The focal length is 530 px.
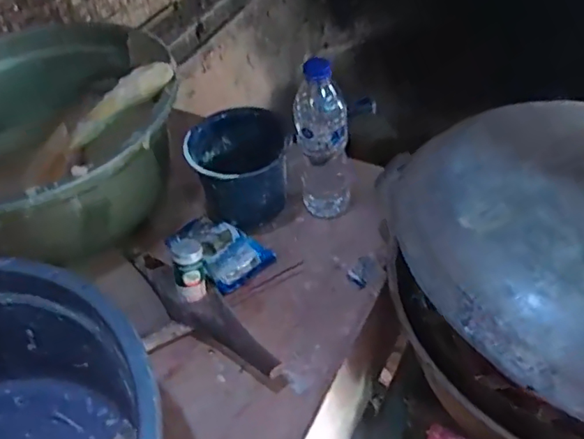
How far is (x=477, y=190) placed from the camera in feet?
1.713

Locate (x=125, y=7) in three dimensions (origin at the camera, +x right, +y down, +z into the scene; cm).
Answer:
(-41.5, -52.6, 130.8)

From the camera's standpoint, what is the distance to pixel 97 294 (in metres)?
0.476

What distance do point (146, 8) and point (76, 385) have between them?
42.28 inches

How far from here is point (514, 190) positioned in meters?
0.517

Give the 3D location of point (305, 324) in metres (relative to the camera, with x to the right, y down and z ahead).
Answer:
(0.016, 0.128, 0.650)

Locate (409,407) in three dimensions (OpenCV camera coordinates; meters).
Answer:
(0.180, 0.290, 0.834)

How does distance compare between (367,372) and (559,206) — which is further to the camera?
(367,372)

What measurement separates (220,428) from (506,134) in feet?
1.451

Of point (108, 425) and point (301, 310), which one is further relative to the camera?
point (301, 310)

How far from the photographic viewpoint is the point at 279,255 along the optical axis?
722 millimetres

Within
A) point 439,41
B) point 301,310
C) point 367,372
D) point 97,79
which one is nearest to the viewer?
point 301,310

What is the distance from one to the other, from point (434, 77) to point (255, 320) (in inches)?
59.02

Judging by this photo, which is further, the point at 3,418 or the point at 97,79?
the point at 97,79

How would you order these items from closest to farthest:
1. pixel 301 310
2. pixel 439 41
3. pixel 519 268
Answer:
1. pixel 519 268
2. pixel 301 310
3. pixel 439 41

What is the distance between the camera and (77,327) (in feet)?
1.738

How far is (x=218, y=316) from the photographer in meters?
0.613

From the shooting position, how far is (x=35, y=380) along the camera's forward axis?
2.039 ft

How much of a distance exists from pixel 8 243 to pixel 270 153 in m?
0.402

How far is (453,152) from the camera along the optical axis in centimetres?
57.4

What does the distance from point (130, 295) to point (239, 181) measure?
269 millimetres

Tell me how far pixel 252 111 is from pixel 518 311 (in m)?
0.431

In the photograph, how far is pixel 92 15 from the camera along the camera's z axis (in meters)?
1.229
